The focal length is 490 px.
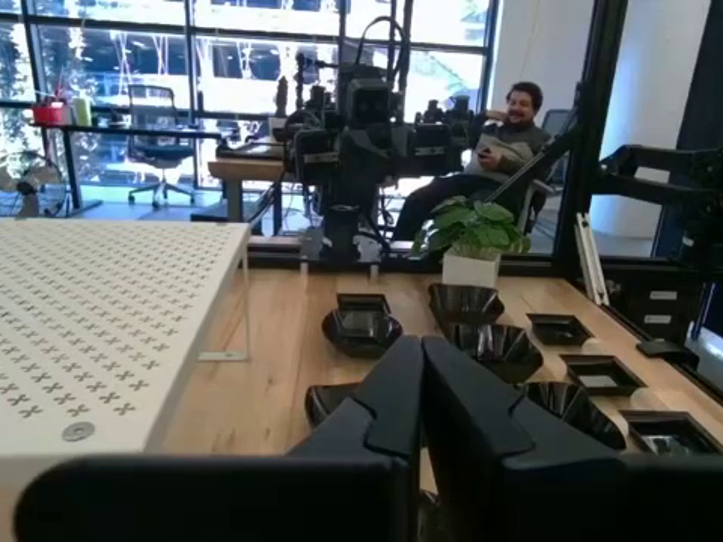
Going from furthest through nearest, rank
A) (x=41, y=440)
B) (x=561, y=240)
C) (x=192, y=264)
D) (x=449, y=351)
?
(x=561, y=240), (x=192, y=264), (x=41, y=440), (x=449, y=351)

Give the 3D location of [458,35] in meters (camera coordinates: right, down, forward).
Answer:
(0.823, -1.992, 4.097)

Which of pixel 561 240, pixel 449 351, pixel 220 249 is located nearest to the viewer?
pixel 449 351

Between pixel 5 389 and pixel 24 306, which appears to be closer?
pixel 5 389

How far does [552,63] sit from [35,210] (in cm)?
435.8

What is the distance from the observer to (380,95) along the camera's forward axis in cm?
58.0

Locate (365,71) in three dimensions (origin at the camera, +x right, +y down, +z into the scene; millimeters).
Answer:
(5, -253, 619)

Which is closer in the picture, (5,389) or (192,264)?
(5,389)

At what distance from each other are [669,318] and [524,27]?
390.3 cm

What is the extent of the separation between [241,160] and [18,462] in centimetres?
210.8

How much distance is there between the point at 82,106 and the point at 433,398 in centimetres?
490.1

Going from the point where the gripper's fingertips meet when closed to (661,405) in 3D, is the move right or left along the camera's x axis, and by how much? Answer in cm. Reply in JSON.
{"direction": "right", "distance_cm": 26.6}

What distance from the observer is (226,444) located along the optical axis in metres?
0.37

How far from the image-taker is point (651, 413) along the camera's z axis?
0.41 m

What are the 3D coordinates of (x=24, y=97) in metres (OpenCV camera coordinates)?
(-2.793, -1.445, 4.127)

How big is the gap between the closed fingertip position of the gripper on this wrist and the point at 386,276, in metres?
0.64

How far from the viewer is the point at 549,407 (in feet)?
1.30

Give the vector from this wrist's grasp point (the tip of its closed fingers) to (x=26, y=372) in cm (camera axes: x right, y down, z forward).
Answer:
(-15.0, 2.1, 9.2)

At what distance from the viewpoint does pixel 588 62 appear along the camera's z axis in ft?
2.34

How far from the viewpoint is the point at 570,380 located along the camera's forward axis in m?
0.48

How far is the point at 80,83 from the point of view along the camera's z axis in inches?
162.77

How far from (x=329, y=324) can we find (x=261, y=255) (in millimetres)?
289

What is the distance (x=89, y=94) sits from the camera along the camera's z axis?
416.0cm

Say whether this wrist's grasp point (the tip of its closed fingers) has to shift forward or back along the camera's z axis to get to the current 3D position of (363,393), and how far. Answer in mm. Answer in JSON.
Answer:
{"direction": "back", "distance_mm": 33}

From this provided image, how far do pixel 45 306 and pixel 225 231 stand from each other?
0.586 ft

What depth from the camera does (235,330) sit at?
0.55m

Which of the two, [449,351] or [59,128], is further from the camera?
[59,128]
